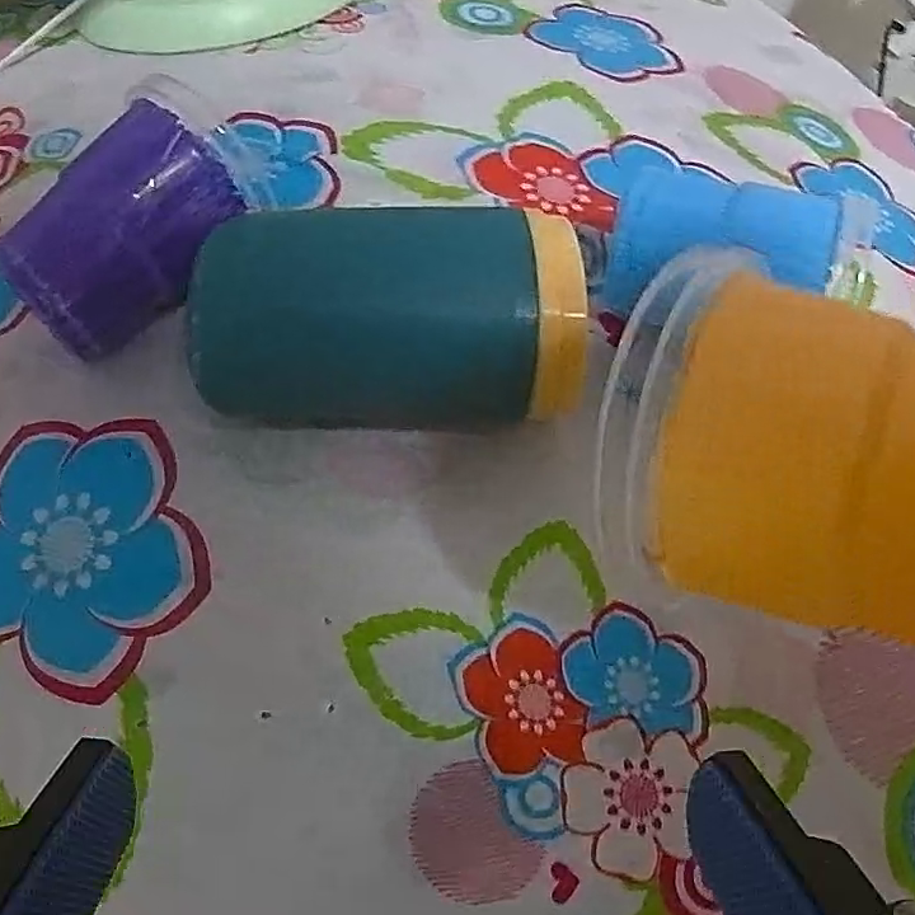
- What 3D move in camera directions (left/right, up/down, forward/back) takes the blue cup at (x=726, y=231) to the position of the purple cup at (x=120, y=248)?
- 18.4 centimetres left, 0.6 centimetres down, 0.2 centimetres forward.
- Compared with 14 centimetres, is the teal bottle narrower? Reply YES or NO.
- YES.
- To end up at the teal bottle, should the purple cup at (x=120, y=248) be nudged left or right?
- Right.
